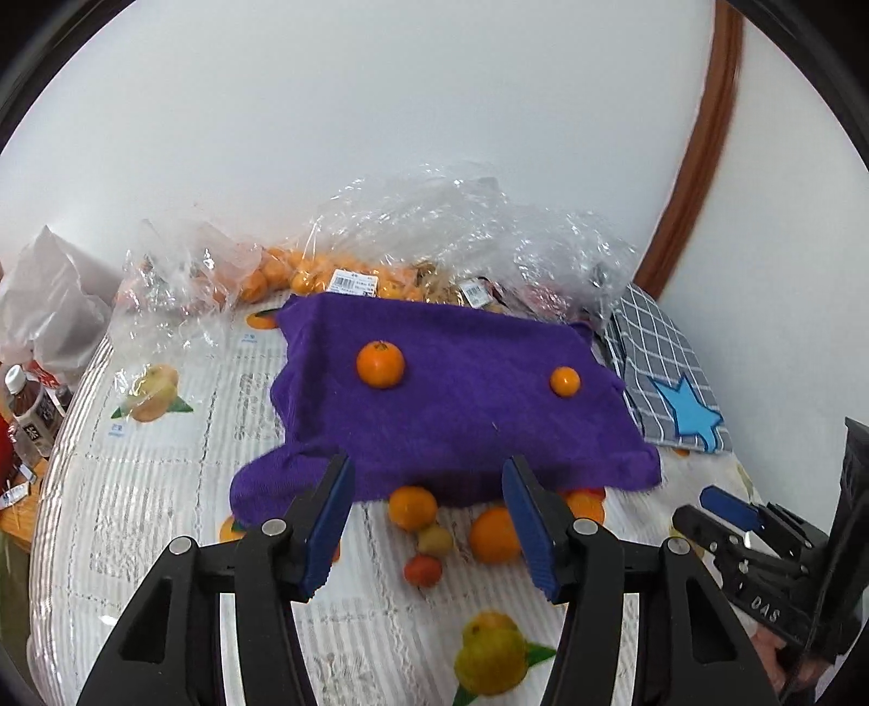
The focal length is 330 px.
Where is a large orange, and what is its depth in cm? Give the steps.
Position in the image: (378, 361)
Edges: (356, 364), (404, 364)
Size in pixels = 404 − 356 = 48 px
Actual size ≈ 4.3 cm
Distance = focal length × actual size ÷ size in pixels = 330 × 4.3 ÷ 48 = 29.6 cm
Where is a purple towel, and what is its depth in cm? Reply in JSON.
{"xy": [475, 401], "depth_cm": 32.1}
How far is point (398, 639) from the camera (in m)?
0.158
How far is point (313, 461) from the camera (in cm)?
19.9
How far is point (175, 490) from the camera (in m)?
0.182
